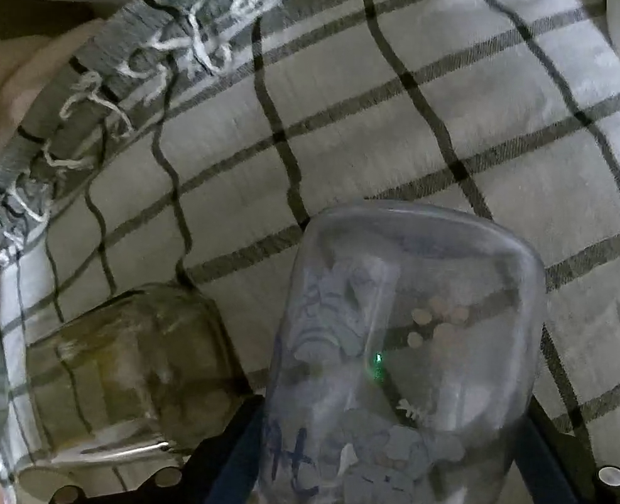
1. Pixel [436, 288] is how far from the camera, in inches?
~3.4 in.
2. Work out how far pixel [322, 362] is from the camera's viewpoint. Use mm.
~87 mm.
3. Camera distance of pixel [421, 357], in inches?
~3.2 in.
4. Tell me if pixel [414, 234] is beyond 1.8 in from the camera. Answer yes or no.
Yes.
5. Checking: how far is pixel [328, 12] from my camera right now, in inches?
~7.0 in.
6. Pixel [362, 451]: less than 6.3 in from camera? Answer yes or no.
Yes.
